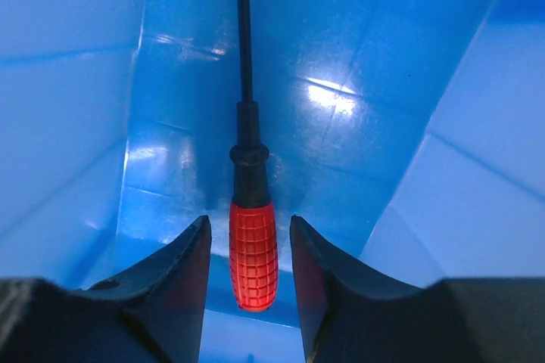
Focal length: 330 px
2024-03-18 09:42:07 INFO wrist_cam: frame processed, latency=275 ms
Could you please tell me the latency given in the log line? 275 ms
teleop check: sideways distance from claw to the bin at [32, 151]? left by 5.9 centimeters
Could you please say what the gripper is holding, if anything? Nothing, as far as I can see.
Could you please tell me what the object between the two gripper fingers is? It looks like a screwdriver with a red and black handle.
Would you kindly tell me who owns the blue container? I'm sorry, but I can't tell who owns it from the photo.
